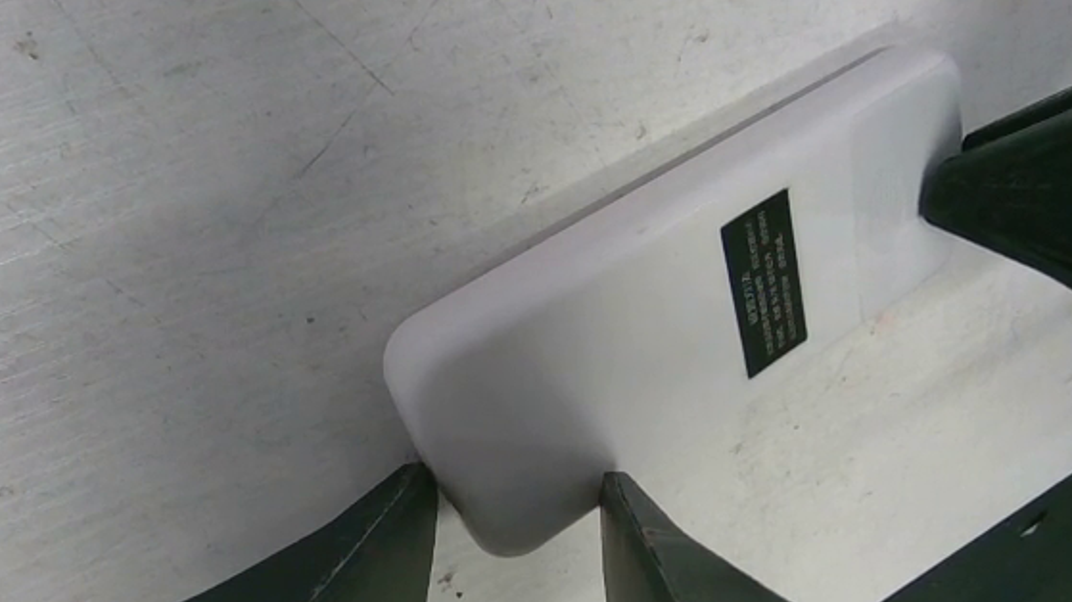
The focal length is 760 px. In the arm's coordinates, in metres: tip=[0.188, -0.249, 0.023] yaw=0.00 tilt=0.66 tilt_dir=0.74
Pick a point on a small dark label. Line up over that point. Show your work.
Small dark label: at (760, 244)
Going straight down, the gripper lands at: (515, 484)
Error right in the image ≈ 0.049 m
Error up in the image ≈ 0.044 m
Image right, in the arm's axes = (cos(yaw), sin(yaw)) = (cos(0.00), sin(0.00)) = (1.000, 0.000)
Image up, in the arm's axes = (-sin(yaw), cos(yaw)) = (0.000, 1.000)
Move = error right × image right + error up × image up = 0.049 × (1.000, 0.000) + 0.044 × (0.000, 1.000) = (0.049, 0.044) m
Goal = tip + move = (0.188, -0.249) + (0.049, 0.044) = (0.237, -0.205) m
Length of the move = √(0.049² + 0.044²) = 0.066 m
Already lined up (within 0.02 m)? 0.066 ≥ 0.02, so no
